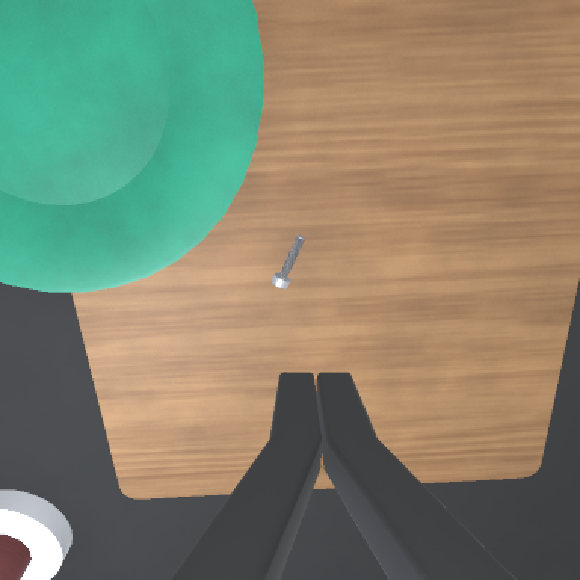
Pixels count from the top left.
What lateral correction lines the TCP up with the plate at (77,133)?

left 12.4cm

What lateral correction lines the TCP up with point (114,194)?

left 10.9cm

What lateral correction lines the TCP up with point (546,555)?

right 22.5cm

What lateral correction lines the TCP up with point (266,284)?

left 1.9cm

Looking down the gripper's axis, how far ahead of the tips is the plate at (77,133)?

16.9cm

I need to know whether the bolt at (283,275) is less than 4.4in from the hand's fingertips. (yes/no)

no

